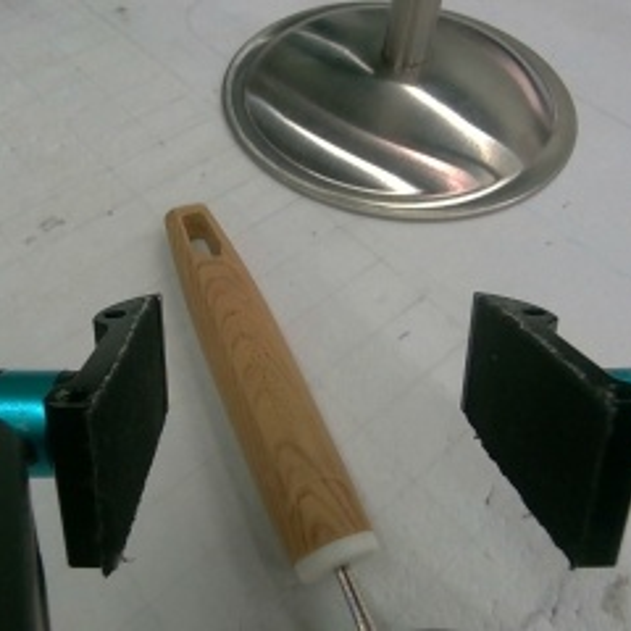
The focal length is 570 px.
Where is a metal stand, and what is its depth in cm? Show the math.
Location: (403, 111)
Endpoints: (227, 110), (574, 110)
Size in the image = 574 − 227 = 347 px
Physical size ≈ 14.2 cm
Depth = focal length × physical size / size in the image = 570 × 14.2 / 347 = 23.3 cm
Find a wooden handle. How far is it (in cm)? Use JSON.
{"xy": [293, 461], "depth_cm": 12.9}
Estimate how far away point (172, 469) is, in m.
0.153
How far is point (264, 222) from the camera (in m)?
0.204
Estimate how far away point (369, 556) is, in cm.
14.0
